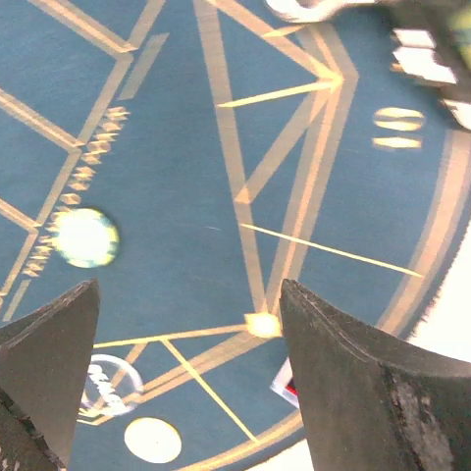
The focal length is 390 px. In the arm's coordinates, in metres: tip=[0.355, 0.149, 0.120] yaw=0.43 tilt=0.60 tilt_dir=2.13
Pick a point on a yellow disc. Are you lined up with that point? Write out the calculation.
Yellow disc: pixel (152, 439)
Where the gripper would land, going straight down: (210, 226)
Gap right in the picture ≈ -0.049 m
Gap up in the picture ≈ -0.172 m
Picture right, in the arm's axes = (cos(yaw), sin(yaw)) = (cos(0.43), sin(0.43)) = (0.909, 0.417)
Picture up, in the arm's axes = (-sin(yaw), cos(yaw)) = (-0.417, 0.909)
Move = gap right · picture right + gap up · picture up = -0.049 · (0.909, 0.417) + (-0.172) · (-0.417, 0.909) = (0.027, -0.177) m
Goal = tip + move = (0.355, 0.149) + (0.027, -0.177) = (0.382, -0.028) m
Distance to move = √(0.027² + (-0.177)²) = 0.179 m
Lined up (within 0.02 m)? 0.179 ≥ 0.02, so no
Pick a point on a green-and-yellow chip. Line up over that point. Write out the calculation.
Green-and-yellow chip: pixel (86, 239)
Where the gripper would land, going straight down: (210, 226)
Gap right in the picture ≈ -0.082 m
Gap up in the picture ≈ -0.009 m
Picture right, in the arm's axes = (cos(yaw), sin(yaw)) = (cos(0.43), sin(0.43)) = (0.909, 0.417)
Picture up, in the arm's axes = (-sin(yaw), cos(yaw)) = (-0.417, 0.909)
Move = gap right · picture right + gap up · picture up = -0.082 · (0.909, 0.417) + (-0.009) · (-0.417, 0.909) = (-0.071, -0.042) m
Goal = tip + move = (0.355, 0.149) + (-0.071, -0.042) = (0.284, 0.107) m
Distance to move = √((-0.071)² + (-0.042)²) = 0.082 m
Lined up before moving (within 0.02 m)? 0.082 ≥ 0.02, so no
